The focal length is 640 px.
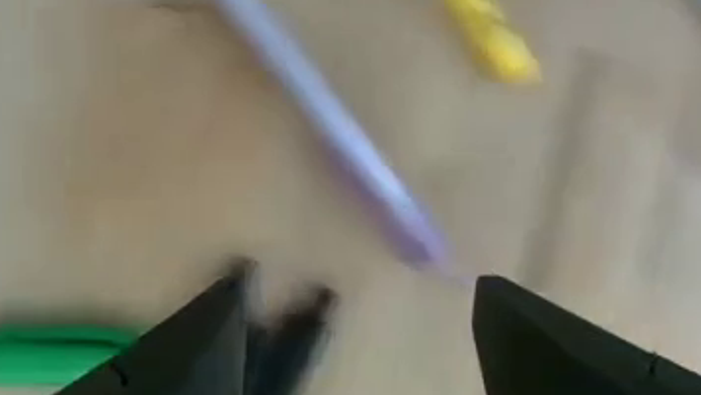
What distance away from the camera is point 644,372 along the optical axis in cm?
7.2

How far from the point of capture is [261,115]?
179mm

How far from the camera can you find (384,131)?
0.188 m

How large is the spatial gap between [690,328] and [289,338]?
0.145 metres

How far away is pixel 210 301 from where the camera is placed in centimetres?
9.3

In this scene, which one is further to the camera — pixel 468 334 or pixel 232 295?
pixel 468 334

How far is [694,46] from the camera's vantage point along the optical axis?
0.206 m

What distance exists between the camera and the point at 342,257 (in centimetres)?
19.5

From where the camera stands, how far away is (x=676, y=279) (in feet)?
0.742

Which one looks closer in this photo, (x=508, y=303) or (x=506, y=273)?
(x=508, y=303)

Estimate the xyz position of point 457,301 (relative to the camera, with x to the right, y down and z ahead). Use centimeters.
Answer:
(3.4, 3.4, 20.8)

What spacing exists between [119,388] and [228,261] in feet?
0.400

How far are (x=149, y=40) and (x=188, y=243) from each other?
0.188 feet

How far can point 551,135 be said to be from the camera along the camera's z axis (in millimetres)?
202

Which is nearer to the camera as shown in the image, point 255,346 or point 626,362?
point 626,362

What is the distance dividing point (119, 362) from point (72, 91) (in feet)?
0.376

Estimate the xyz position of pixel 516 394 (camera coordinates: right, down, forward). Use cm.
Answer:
(2.3, 2.8, 9.0)

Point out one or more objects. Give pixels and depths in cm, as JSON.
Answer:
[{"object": "purple pen", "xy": [281, 48], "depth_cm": 17.5}]
